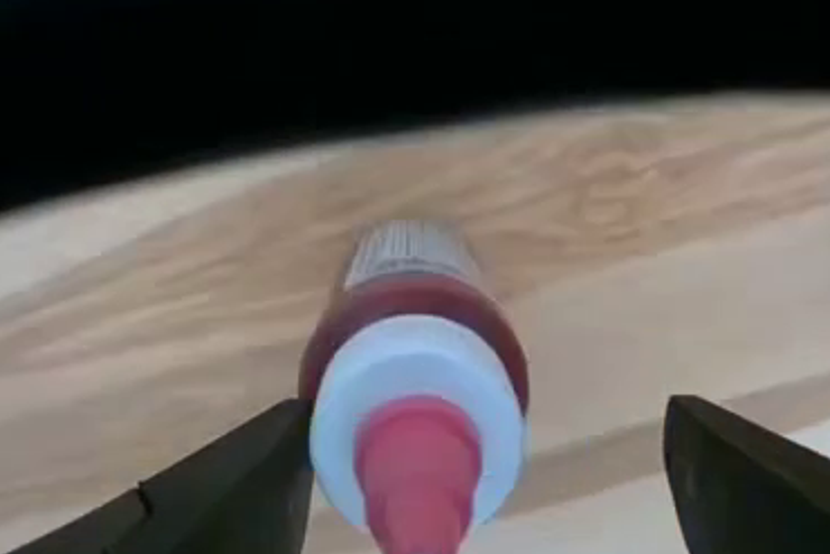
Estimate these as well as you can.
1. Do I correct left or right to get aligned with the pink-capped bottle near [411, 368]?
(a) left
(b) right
(a)
